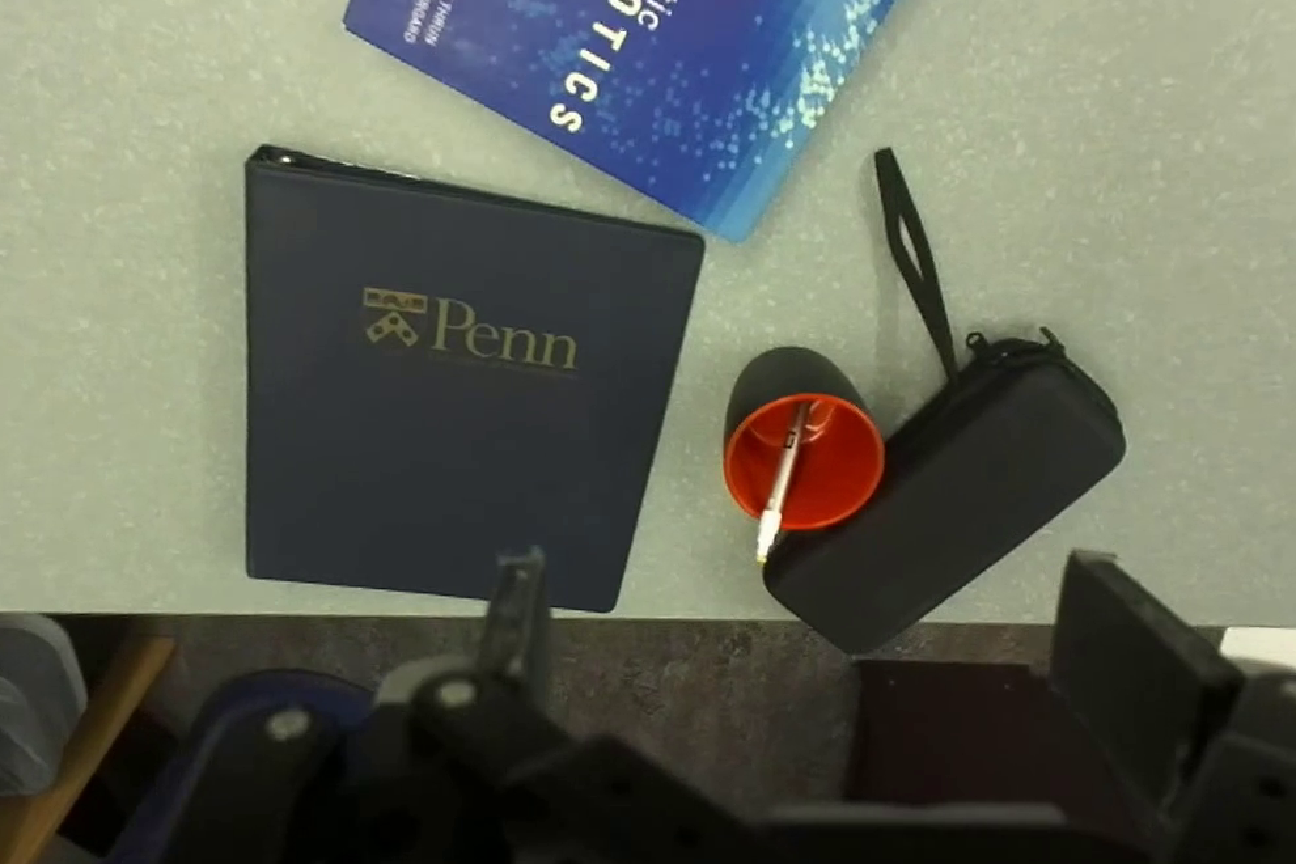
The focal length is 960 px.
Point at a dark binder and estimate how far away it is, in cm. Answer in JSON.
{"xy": [468, 316], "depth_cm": 57.9}
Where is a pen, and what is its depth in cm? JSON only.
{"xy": [799, 420], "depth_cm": 56.7}
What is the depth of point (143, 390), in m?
0.642
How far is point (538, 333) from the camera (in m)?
0.588
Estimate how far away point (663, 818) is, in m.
0.087
